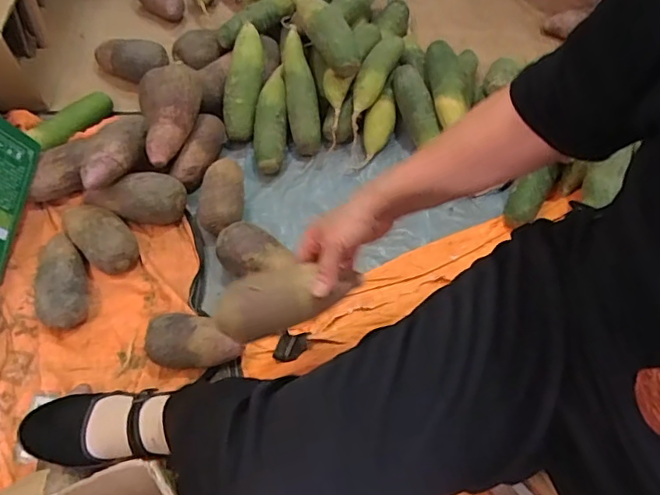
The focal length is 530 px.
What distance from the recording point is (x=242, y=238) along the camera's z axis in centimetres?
77.9

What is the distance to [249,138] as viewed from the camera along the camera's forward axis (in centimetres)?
95.3

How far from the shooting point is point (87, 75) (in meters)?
1.048

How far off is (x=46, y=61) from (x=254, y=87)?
42.5 centimetres

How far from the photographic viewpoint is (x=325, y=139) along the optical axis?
0.962m

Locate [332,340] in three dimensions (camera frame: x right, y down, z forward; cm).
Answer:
(0.4, 13.4, 77.1)

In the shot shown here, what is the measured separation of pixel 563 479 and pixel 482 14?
39.32 inches

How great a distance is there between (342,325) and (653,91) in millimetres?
561

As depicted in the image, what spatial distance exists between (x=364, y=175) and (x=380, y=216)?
0.399 metres

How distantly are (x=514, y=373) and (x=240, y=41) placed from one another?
0.780 m

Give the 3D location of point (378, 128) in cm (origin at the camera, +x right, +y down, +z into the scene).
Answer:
(8.6, -21.1, 95.0)

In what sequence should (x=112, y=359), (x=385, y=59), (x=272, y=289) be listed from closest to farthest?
(x=272, y=289), (x=112, y=359), (x=385, y=59)

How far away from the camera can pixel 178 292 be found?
82.0 cm

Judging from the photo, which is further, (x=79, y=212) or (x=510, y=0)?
(x=510, y=0)

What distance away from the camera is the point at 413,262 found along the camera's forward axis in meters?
0.828

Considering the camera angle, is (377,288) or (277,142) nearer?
(377,288)

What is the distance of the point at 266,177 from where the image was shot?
91.6 cm

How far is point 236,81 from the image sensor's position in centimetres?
92.9

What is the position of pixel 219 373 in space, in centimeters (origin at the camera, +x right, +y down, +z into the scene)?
(-15.3, 17.4, 73.9)

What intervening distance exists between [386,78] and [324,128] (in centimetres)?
14.0

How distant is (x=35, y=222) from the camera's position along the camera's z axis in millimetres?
879

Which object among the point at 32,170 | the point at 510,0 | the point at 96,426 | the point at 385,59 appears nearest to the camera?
the point at 96,426

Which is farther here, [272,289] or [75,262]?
[75,262]
